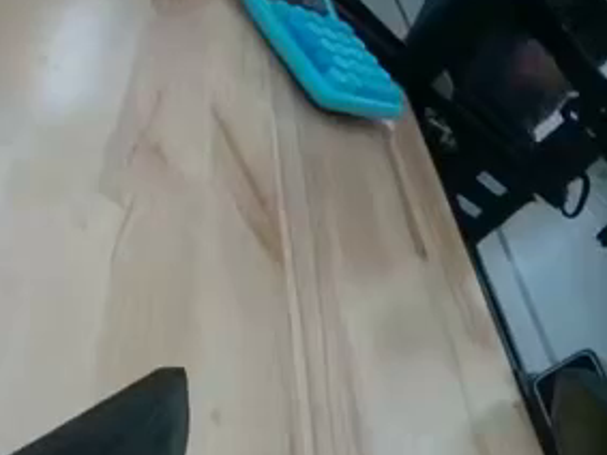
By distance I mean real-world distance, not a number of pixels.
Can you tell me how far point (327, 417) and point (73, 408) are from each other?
120 mm

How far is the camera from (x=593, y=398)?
0.092 metres

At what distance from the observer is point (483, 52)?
788 mm

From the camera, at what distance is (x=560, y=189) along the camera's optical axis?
87.3 cm

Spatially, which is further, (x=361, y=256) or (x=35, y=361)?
(x=361, y=256)

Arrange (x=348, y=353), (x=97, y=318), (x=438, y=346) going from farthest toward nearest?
1. (x=438, y=346)
2. (x=348, y=353)
3. (x=97, y=318)

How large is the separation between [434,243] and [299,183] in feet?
0.457

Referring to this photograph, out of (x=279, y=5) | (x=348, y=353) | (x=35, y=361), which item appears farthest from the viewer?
(x=279, y=5)

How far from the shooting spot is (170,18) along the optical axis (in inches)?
18.07

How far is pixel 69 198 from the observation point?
0.281 meters

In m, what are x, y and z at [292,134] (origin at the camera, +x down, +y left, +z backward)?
(-0.062, 0.007, -0.473)

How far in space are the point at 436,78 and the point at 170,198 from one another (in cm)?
49.6

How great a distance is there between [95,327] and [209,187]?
128 mm

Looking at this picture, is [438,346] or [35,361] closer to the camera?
[35,361]

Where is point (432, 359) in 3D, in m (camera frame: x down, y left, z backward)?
(0.077, -0.075, -0.399)

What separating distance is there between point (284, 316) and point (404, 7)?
1.808 feet

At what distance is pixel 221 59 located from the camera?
1.557 feet

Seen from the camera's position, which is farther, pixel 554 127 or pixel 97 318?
pixel 554 127

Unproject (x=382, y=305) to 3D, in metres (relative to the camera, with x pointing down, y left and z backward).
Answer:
(0.046, -0.046, -0.401)

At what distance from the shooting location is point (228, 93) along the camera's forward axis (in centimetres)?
44.7

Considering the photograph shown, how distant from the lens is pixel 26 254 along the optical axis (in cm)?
24.6

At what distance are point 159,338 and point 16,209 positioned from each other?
0.071 metres

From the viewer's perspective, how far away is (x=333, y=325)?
35.3 cm
